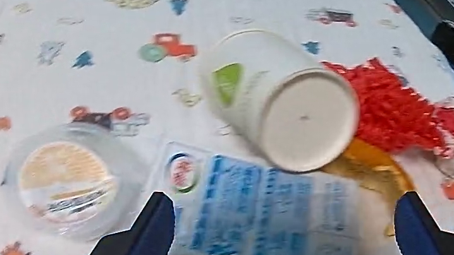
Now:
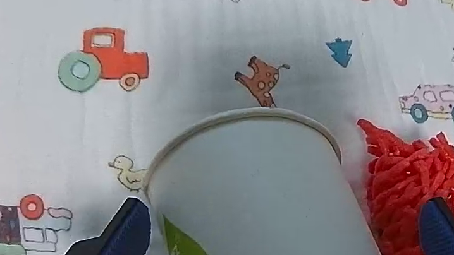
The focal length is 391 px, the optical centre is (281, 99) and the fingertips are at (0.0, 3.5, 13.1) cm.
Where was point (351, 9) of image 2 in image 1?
[318, 28]
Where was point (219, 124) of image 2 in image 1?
[246, 32]
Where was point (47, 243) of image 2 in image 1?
[130, 130]
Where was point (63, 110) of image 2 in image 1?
[143, 69]
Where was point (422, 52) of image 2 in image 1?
[367, 49]
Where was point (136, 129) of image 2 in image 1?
[190, 78]
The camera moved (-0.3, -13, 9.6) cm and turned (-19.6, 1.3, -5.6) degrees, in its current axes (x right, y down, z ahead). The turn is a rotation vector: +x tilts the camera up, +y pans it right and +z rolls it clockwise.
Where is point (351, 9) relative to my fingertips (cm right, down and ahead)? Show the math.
In image 1: (318, 28)
Lens distortion: small
Corrected for the turn = (318, 28) rotated by (19.6, -1.3, 5.6) degrees = (328, -121)
Shift in y = -121 - 9 = -130 px
Pixels from centre = -121 - 99 = -220 px
Depth = (focal length · move down - pixels from centre · move ahead) / shift = (391 · (-13) - (-220) · 9.6) / (-130) = (-5083 - (-2112)) / (-130) = -2971 / (-130) = 22.9 cm
Right of the camera ≈ 4.2 cm
Down from the camera ≈ -5.4 cm
Offset = (right, down, depth) - fingertips = (4.2, -5.4, 22.9) - (0.0, 3.5, 13.1) = (4.2, -8.9, 9.8) cm
Between the fingers? no
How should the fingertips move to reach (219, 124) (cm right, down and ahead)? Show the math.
In image 1: (246, 32)
Lens distortion: small
Corrected for the turn = (246, 32) rotated by (19.6, -1.3, 5.6) degrees = (247, -125)
Shift in y = -125 - 124 = -249 px
Pixels from centre = -125 - 99 = -224 px
Depth = (focal length · move down - pixels from centre · move ahead) / shift = (391 · (-13) - (-224) · 9.6) / (-249) = (-5083 - (-2150.4)) / (-249) = -2932.6 / (-249) = 11.8 cm
Right of the camera = (x - centre x) · depth / focal length = (219 - 281) · 11.8 / 391 = -1.9 cm
Down from the camera = (y - centre y) · depth / focal length = (124 - 99) · 11.8 / 391 = 0.8 cm
Offset = (right, down, depth) - fingertips = (-1.9, 0.8, 11.8) - (0.0, 3.5, 13.1) = (-1.9, -2.7, -1.3) cm
Between the fingers? no
